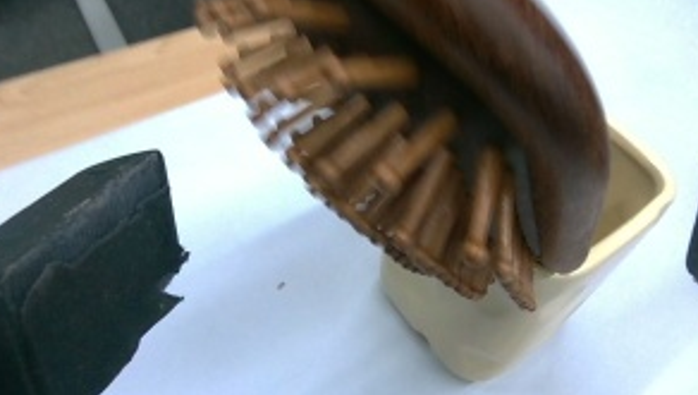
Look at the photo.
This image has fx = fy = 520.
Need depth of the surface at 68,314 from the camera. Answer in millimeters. 66mm.
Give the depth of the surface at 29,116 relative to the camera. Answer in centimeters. 35.4cm.
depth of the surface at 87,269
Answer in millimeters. 69mm.
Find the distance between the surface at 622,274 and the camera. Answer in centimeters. 28.4cm.
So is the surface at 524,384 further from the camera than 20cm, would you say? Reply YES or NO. YES.
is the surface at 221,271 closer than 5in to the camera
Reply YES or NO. NO.
